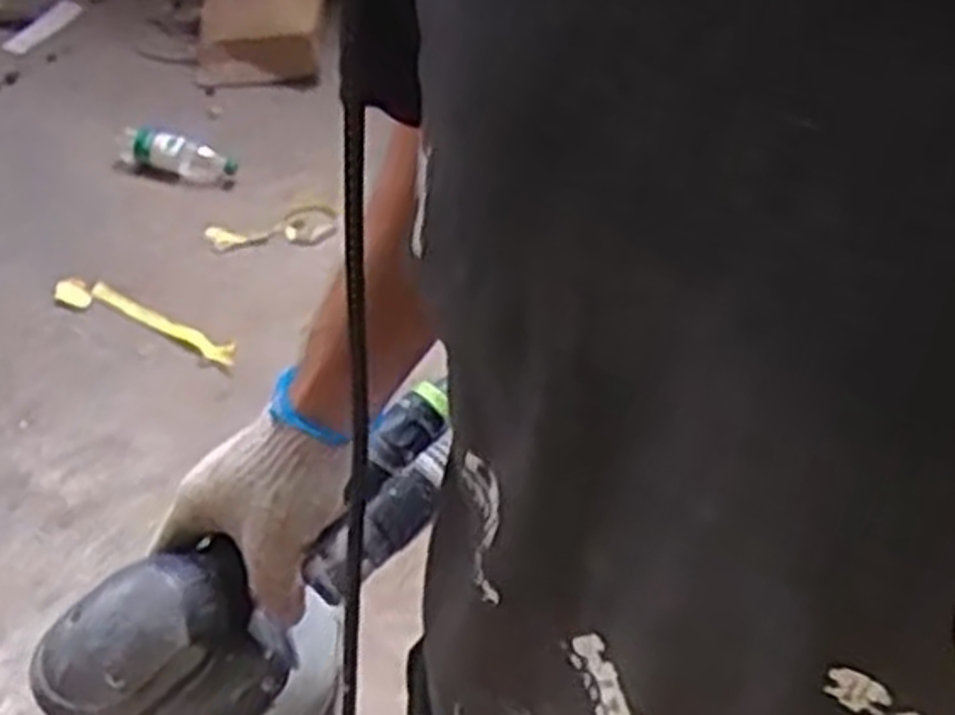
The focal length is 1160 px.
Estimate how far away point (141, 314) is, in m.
1.509
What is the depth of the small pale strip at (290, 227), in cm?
158.9
